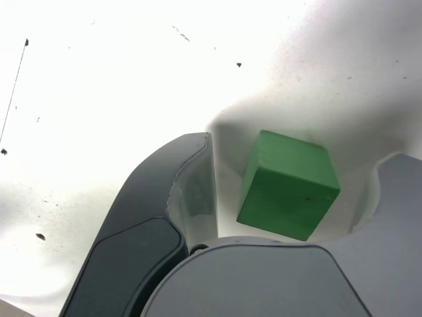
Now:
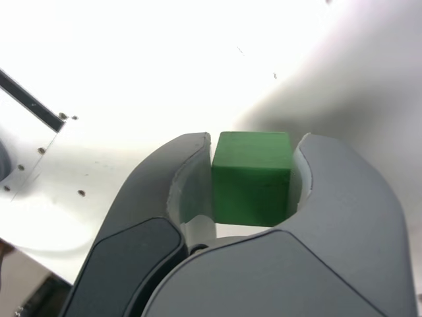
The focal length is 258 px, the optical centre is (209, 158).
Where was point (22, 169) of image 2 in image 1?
out of view
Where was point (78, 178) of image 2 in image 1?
[31, 221]
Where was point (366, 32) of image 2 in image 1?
out of view
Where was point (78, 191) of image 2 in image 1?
[37, 235]
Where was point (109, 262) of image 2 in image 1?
on the gripper
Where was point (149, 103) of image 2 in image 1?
[84, 125]
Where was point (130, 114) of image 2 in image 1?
[67, 141]
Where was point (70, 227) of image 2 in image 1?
[40, 273]
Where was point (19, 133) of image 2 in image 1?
out of view
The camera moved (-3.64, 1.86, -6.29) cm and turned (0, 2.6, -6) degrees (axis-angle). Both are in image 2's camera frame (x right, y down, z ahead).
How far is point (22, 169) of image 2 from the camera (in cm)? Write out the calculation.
Same point in image 1: out of view, so can't triangulate
Estimated depth ≈ 32.2 cm
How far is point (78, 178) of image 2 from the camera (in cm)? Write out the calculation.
Same point in image 1: (31, 221)
Lens distortion: small
Without the rotation = (31, 221) rotated by (0, -2.6, 6) degrees = (7, 203)
Disparity in x = 7 - 78 = -71 px
Pixels from centre = 7 - 209 = -202 px
Depth = (focal length · move right - pixels from centre · move ahead) / disparity = (258 · (-3.64) - (-202) · (-6.29)) / (-71) = (-939.12 - 1270.58) / (-71) = -2209.7 / (-71) = 31.1 cm
